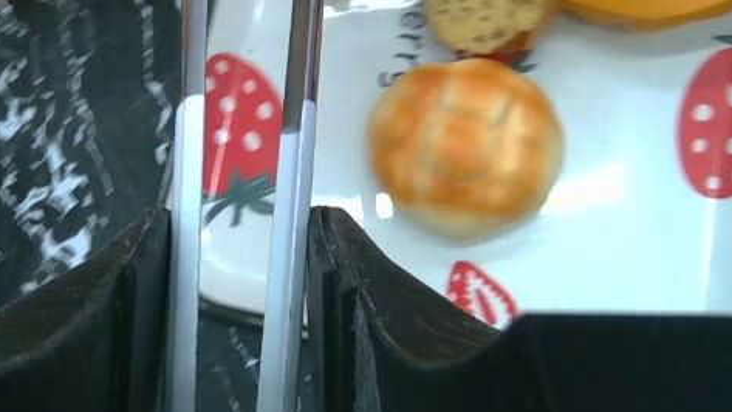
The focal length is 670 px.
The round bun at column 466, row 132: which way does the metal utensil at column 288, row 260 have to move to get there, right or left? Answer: right
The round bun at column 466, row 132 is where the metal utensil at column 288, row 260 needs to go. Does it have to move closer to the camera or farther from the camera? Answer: farther
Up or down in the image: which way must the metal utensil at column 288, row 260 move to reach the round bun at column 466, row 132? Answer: up
